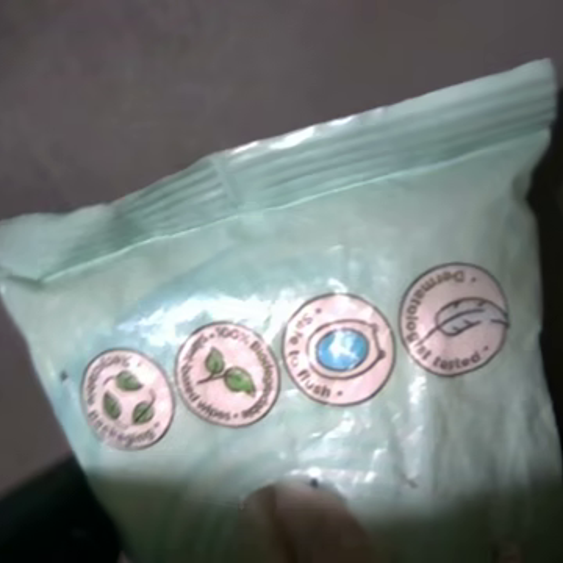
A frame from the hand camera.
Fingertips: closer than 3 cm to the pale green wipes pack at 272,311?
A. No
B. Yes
A. No
